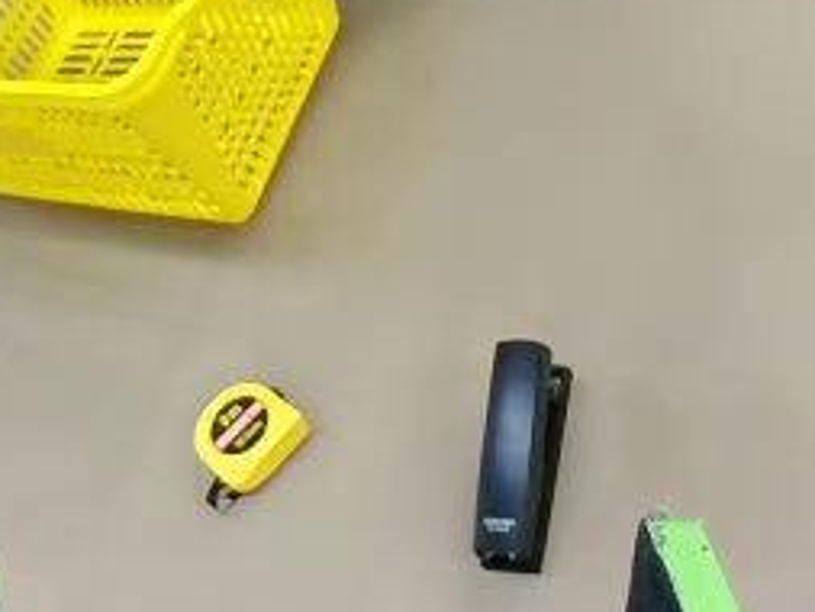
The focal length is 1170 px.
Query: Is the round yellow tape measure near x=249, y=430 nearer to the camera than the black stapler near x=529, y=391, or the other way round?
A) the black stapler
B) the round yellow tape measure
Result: A) the black stapler
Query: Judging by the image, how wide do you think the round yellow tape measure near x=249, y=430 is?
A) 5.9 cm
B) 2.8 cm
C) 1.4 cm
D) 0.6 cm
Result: A) 5.9 cm
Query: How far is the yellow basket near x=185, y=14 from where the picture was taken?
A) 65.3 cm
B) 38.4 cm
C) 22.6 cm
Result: A) 65.3 cm
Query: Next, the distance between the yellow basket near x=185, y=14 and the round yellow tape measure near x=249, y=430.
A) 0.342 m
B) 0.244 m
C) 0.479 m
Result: B) 0.244 m
